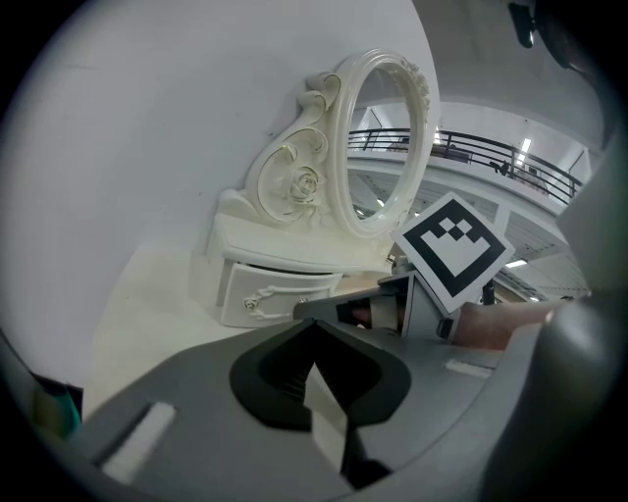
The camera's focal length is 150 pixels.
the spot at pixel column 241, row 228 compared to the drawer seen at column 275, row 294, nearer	drawer seen at column 275, row 294
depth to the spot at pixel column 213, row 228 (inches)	8.6
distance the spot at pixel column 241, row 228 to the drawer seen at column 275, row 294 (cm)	10.5
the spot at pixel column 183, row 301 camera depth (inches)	5.4
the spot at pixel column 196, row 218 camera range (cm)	20.8
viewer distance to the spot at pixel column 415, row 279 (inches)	3.0
